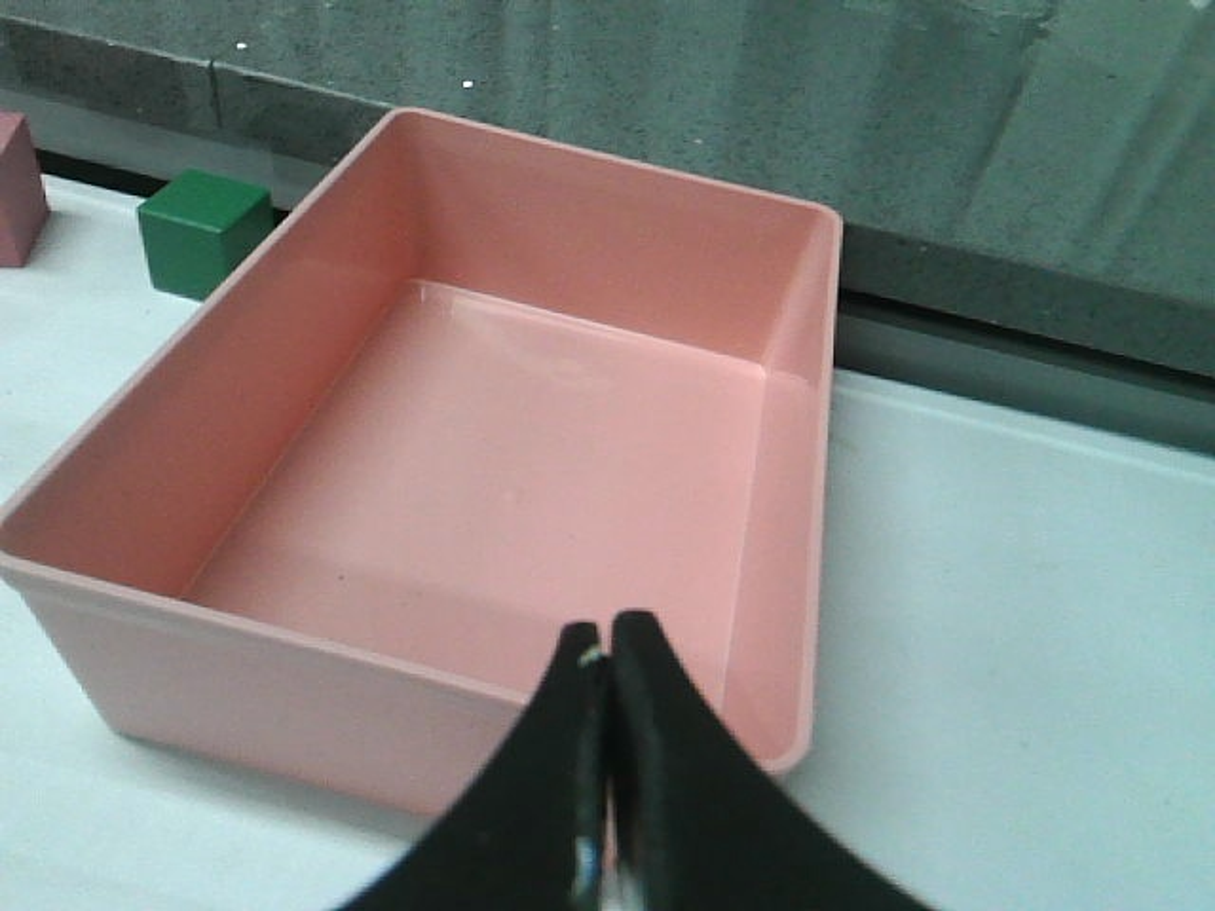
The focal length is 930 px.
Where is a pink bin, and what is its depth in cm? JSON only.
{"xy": [504, 397], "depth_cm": 48.7}
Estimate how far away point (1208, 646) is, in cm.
43.8
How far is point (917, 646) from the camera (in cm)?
41.3
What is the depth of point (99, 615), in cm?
26.9
